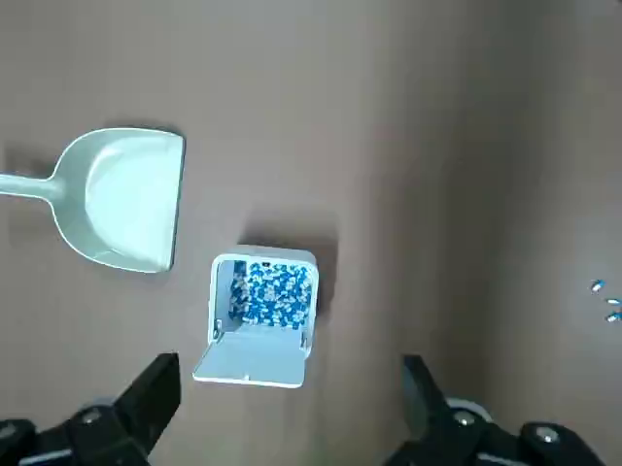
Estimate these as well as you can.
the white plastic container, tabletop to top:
221 millimeters.
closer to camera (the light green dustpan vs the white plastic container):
The white plastic container.
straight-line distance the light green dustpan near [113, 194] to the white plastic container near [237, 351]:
346 millimeters.
